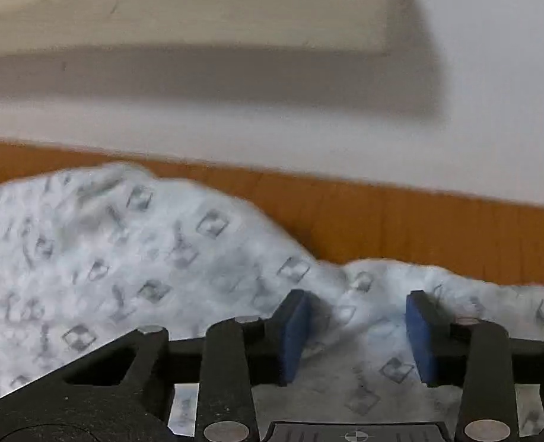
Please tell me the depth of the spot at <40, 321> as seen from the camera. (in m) Its depth is about 0.191 metres.
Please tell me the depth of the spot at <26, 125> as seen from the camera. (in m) Its depth is about 0.288 metres.
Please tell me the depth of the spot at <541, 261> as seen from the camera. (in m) Its depth is about 0.193 metres.
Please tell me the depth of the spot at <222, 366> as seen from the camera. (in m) Its depth is about 0.078 metres.
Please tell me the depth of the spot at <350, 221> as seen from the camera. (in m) Its depth is about 0.224 metres.
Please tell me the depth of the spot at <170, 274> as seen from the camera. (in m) Its depth is about 0.194 metres.
